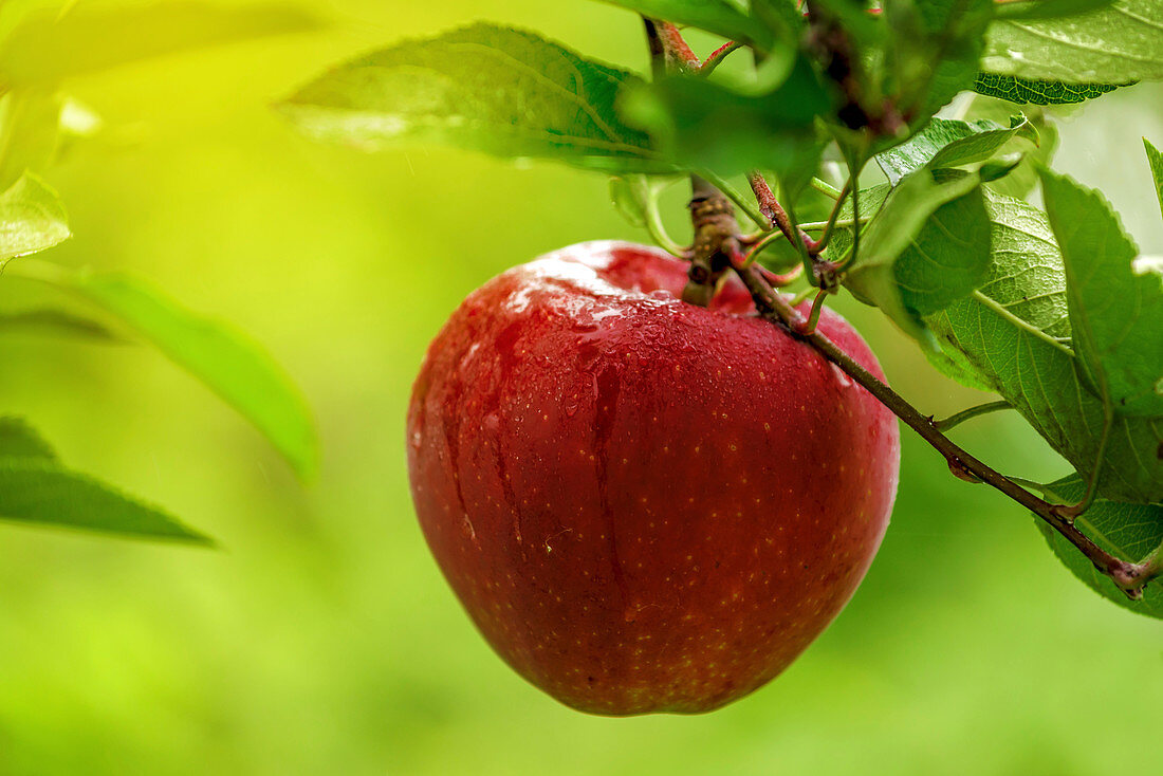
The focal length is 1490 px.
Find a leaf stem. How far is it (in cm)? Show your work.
Location: (970, 414)
Endpoints: (934, 426), (1009, 403)
Size in pixels = √((1009 − 934)² + (426 − 403)²) = 78 px
True size ≈ 1.3 cm
Depth = focal length × true size ÷ size in pixels = 1490 × 1.3 ÷ 78 = 24.8 cm
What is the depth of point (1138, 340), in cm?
21.0
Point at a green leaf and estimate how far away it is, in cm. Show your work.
Location: (478, 102)
Endpoints: (282, 102), (649, 140)
Size in pixels = √((649 − 282)² + (140 − 102)²) = 369 px
True size ≈ 5.2 cm
Depth = focal length × true size ÷ size in pixels = 1490 × 5.2 ÷ 369 = 21.0 cm
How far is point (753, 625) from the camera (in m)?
0.27
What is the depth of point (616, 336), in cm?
25.3
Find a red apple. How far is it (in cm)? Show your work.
Location: (646, 479)
Endpoints: (429, 354), (848, 598)
Size in pixels = √((848 − 429)² + (598 − 354)²) = 485 px
True size ≈ 8.4 cm
Depth = focal length × true size ÷ size in pixels = 1490 × 8.4 ÷ 485 = 25.8 cm
